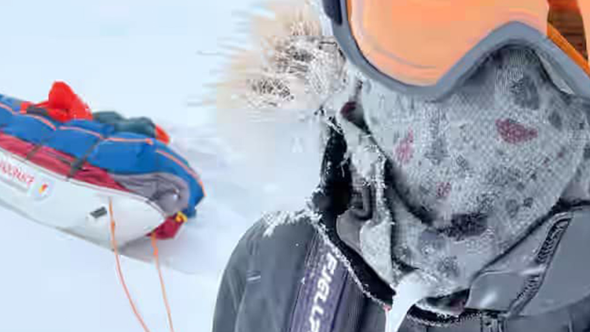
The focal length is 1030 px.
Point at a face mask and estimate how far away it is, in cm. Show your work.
Position in the image: (466, 172)
Edge pixels: (362, 247), (569, 97)
Size in pixels = √((569 - 362)² + (247 - 97)²) = 256 px
True size ≈ 13.3 cm
Depth = focal length · true size / size in pixels = 1030 · 13.3 / 256 = 53.5 cm
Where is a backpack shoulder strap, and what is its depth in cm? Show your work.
Position in the image: (326, 293)
Edge pixels: (318, 233), (329, 331)
Size in pixels = √((329 - 318)² + (331 - 233)²) = 99 px
True size ≈ 5.6 cm
Depth = focal length · true size / size in pixels = 1030 · 5.6 / 99 = 58.3 cm
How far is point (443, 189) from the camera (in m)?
0.536
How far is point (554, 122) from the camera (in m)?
0.533
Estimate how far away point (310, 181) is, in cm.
60.5
